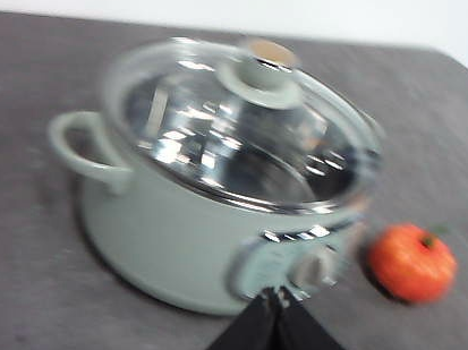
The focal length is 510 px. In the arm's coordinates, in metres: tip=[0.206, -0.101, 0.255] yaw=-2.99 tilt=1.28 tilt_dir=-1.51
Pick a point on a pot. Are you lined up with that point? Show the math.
Pot: pixel (187, 233)
Going straight down, the gripper lands: below the image
Error right in the image ≈ -0.018 m
Error up in the image ≈ 0.182 m
Image right, in the arm's axes = (cos(yaw), sin(yaw)) = (cos(-2.99), sin(-2.99)) = (-0.989, -0.151)
Image up, in the arm's axes = (-sin(yaw), cos(yaw)) = (0.151, -0.989)
Move = error right × image right + error up × image up = -0.018 × (-0.989, -0.151) + 0.182 × (0.151, -0.989) = (0.045, -0.177) m
New position = tip + move = (0.206, -0.101) + (0.045, -0.177) = (0.251, -0.278) m
Distance to move = √(0.045² + (-0.177)²) = 0.183 m
Lined up (within 0.02 m)? 0.183 ≥ 0.02, so no
